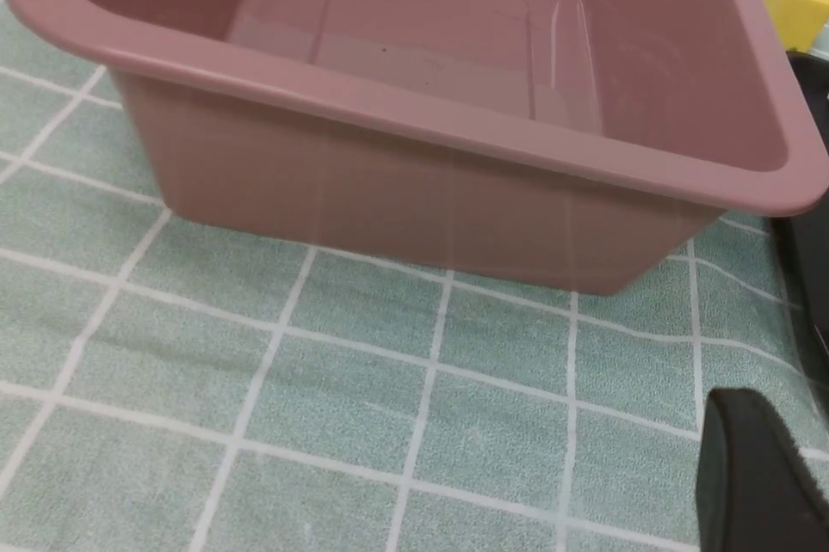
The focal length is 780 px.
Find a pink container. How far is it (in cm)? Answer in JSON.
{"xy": [452, 118], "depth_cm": 19.4}
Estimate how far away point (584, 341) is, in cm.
27.0
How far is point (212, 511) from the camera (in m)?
0.20
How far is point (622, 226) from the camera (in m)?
0.24
